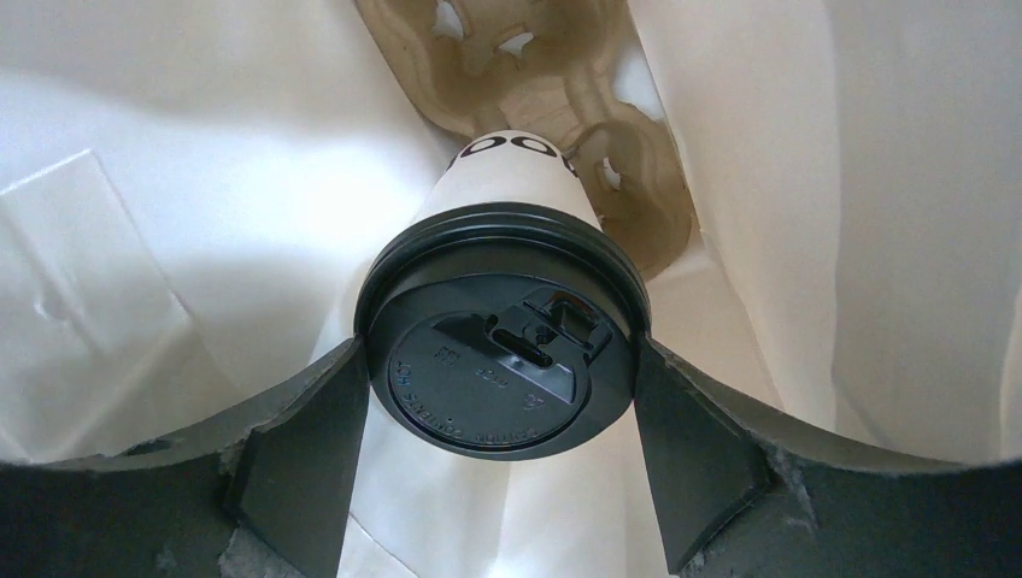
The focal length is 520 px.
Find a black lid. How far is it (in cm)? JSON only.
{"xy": [501, 312], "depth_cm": 13.3}
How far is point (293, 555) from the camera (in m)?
0.090
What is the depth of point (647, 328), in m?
0.142
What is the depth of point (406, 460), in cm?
31.2
